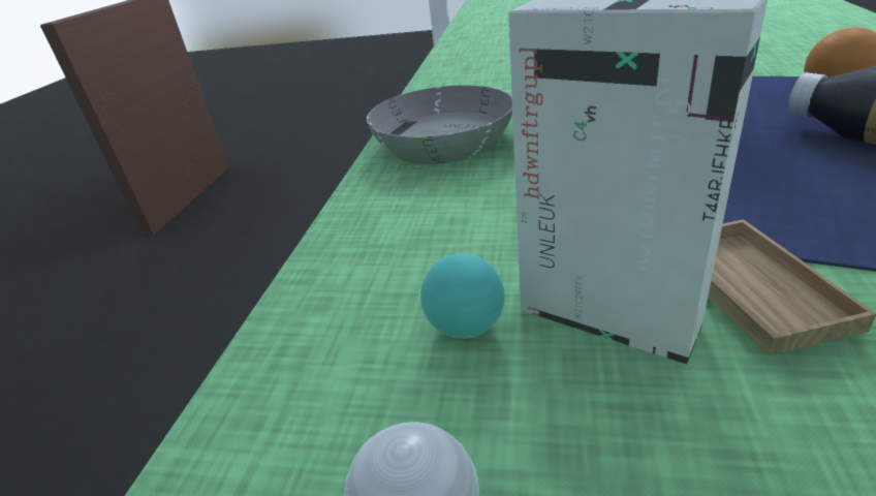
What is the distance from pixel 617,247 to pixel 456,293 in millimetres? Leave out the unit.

70

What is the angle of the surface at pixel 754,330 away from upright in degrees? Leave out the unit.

1

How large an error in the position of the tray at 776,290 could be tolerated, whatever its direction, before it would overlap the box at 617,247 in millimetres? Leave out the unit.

15

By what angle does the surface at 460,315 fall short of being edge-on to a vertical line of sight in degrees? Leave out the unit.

12

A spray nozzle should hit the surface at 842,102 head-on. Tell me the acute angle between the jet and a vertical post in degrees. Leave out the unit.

76

